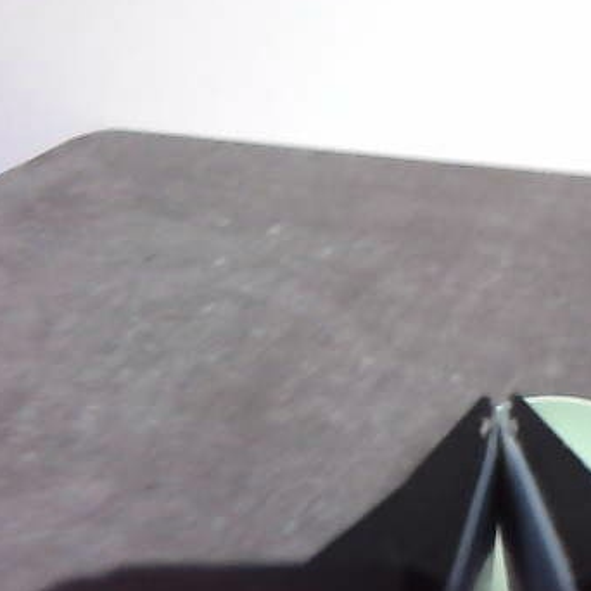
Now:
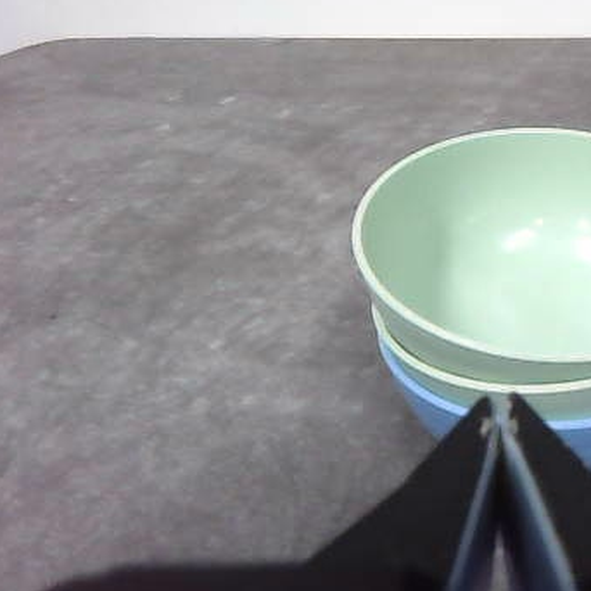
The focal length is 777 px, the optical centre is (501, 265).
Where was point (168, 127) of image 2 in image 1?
[224, 261]
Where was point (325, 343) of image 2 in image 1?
hidden
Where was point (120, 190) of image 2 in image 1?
[190, 340]
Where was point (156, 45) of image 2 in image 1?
[199, 148]
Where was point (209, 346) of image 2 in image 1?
[287, 528]
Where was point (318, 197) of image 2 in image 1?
[362, 361]
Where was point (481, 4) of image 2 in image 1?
[496, 138]
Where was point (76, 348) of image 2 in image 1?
[178, 522]
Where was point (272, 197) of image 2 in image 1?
[323, 358]
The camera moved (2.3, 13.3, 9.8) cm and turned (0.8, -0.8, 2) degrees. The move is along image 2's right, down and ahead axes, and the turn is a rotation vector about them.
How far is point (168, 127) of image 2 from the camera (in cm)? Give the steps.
In image 1: (224, 261)
Lens distortion: small
Without the rotation = (224, 261) rotated by (-0.8, 0.8, -2) degrees = (236, 281)
Shift in y = 281 − 127 = 154 px
Pixels from centre = 281 − 265 = 16 px
Depth = (focal length × move down − pixels from centre × move ahead) ÷ shift = (777 × 13.3 − 16 × 9.8) ÷ 154 = (10334.1 − 156.8) ÷ 154 = 10177.3 ÷ 154 = 66.1 cm
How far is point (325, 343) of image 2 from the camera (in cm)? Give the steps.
In image 1: hidden, so can't triangulate
Depth by eye ≈ 37.5 cm
